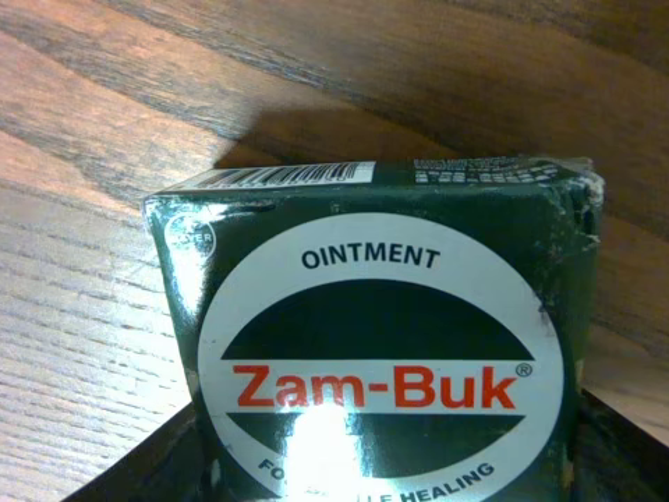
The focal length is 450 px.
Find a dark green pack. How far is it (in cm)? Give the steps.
Position in the image: (378, 280)
Edge pixels: (176, 332), (585, 327)
Apparent size = √((585 − 176)² + (332 − 327)²) = 409 px
Actual size ≈ 6.1 cm
Depth = focal length × actual size ÷ apparent size = 450 × 6.1 ÷ 409 = 6.7 cm
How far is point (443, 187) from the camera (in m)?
0.060
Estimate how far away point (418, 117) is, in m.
0.078
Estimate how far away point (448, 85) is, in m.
0.076
